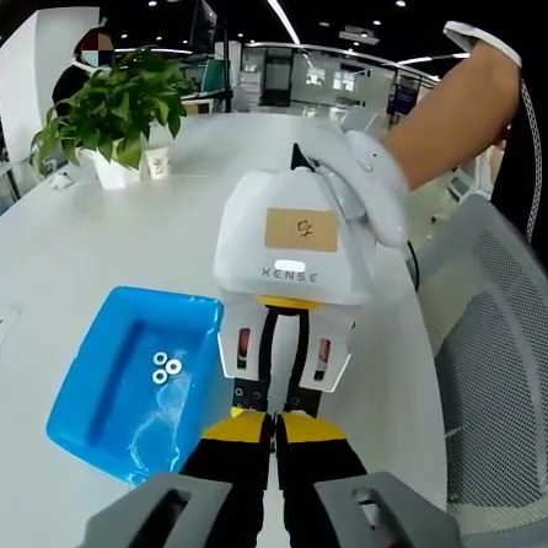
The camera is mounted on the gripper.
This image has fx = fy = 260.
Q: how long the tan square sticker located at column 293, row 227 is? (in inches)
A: 1 inch end to end.
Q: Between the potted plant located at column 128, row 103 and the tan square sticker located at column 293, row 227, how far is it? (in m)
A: That's roughly 0.46 meters.
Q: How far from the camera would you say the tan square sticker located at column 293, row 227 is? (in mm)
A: 89 millimeters or so.
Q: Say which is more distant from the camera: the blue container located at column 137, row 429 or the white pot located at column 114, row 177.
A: My answer is the white pot.
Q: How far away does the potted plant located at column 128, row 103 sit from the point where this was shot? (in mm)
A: I'd say 308 millimeters.
